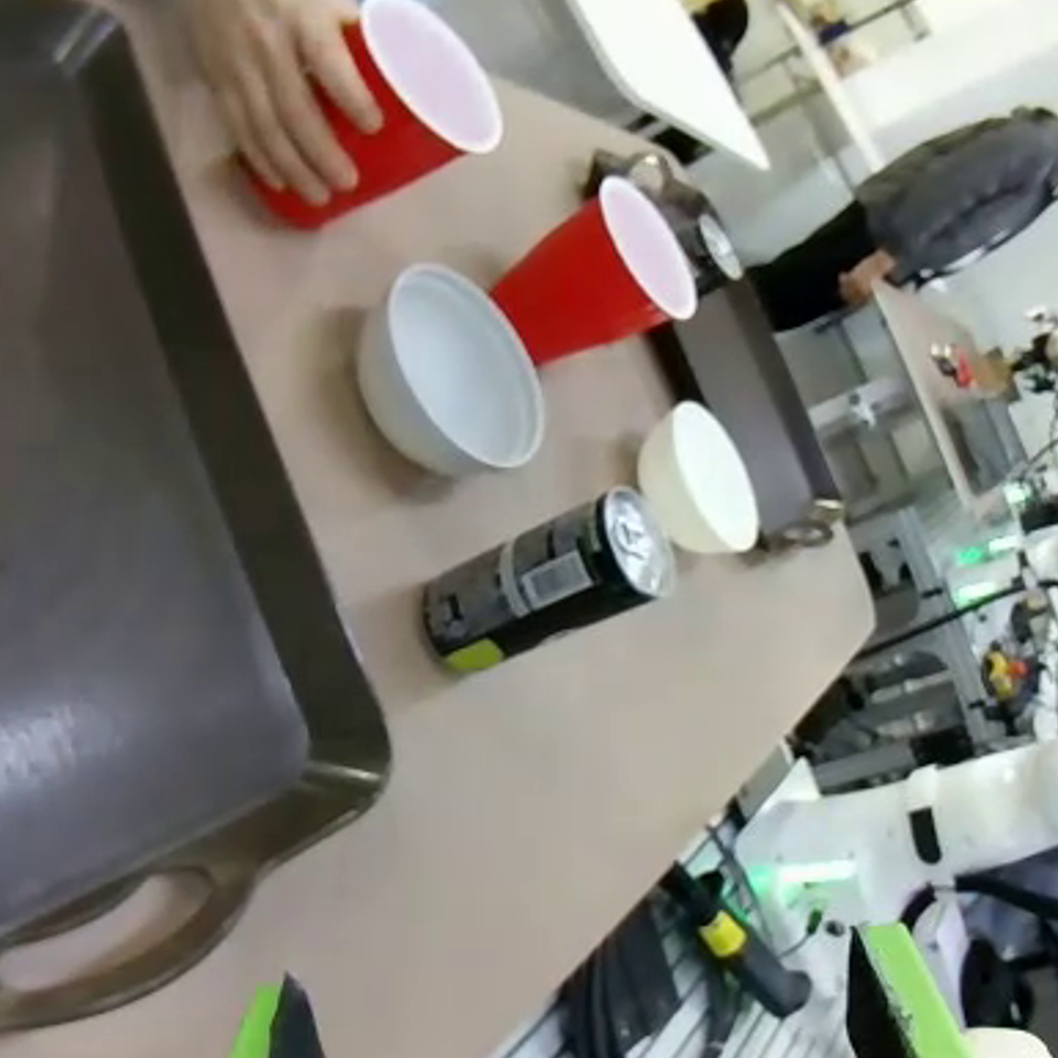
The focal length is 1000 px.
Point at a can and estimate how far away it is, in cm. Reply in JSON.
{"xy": [600, 559], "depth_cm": 41.2}
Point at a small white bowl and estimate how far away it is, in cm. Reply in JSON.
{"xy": [696, 485], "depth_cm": 69.2}
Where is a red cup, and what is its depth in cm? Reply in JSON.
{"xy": [605, 278], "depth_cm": 55.1}
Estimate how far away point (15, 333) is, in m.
0.345
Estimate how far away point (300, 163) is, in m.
0.443
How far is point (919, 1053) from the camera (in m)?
0.090
